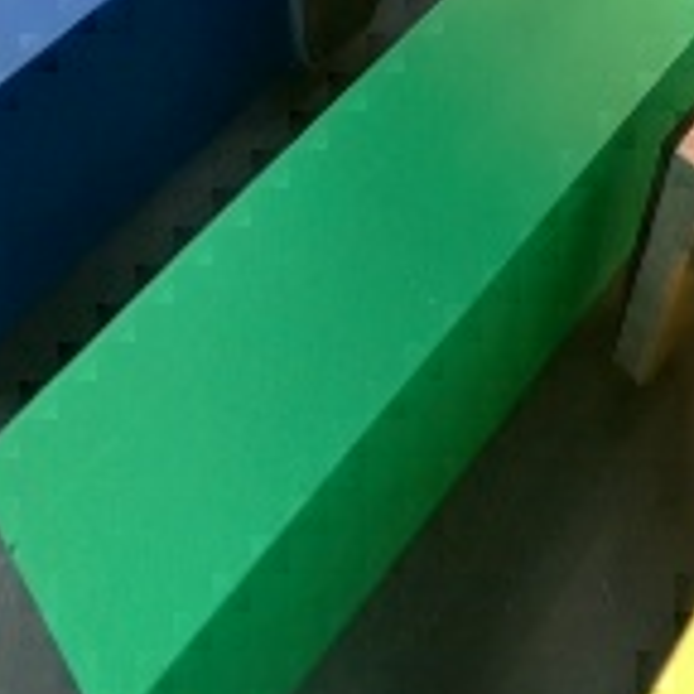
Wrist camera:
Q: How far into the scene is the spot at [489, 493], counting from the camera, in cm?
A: 13cm.
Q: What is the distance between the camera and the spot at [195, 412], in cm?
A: 10cm.
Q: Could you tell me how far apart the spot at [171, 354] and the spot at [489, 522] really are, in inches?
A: 2in.
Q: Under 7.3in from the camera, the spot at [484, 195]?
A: Yes.
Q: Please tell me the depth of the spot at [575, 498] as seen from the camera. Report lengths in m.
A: 0.13m.
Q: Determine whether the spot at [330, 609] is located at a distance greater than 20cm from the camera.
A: No.
